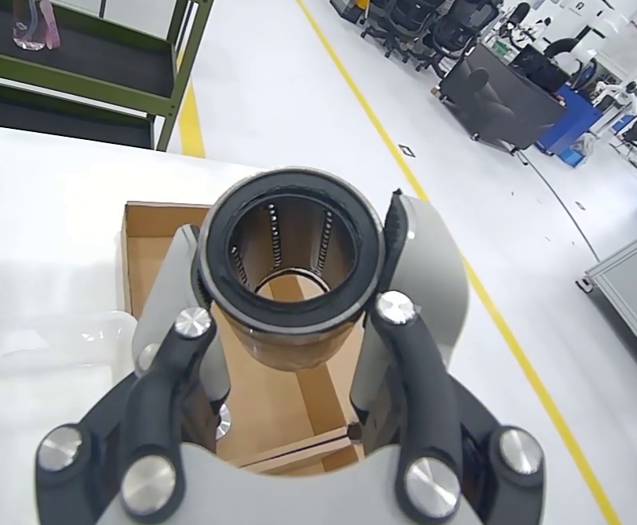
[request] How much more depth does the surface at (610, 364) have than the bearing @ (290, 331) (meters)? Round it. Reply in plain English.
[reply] The range offset of the surface at (610, 364) beyond the bearing @ (290, 331) is 2.0 metres.
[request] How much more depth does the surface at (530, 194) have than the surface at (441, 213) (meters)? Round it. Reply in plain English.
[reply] The range offset of the surface at (530, 194) beyond the surface at (441, 213) is 0.9 metres.
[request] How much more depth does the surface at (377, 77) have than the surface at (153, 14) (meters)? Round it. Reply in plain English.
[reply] The range offset of the surface at (377, 77) beyond the surface at (153, 14) is 1.5 metres.
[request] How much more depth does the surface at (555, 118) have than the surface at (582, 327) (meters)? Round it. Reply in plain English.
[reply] The range offset of the surface at (555, 118) beyond the surface at (582, 327) is 1.0 metres.
